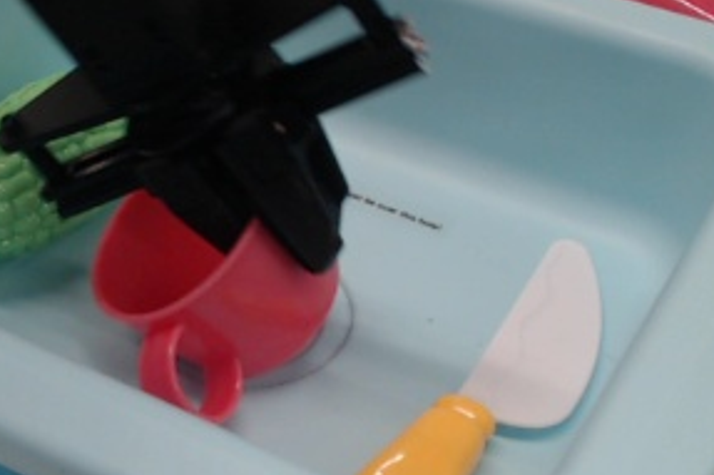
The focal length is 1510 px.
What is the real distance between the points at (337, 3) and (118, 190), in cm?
7.8
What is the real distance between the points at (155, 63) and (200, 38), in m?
0.011
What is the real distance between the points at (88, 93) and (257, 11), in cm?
4.6
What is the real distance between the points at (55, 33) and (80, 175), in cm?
4.8
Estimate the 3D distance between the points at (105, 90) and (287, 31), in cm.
4.4
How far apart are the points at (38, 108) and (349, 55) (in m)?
0.077
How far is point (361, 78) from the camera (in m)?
0.333
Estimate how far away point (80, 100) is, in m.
0.353
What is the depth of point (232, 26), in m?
0.334
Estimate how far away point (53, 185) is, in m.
0.373
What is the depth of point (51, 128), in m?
0.353
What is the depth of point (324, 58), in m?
0.338
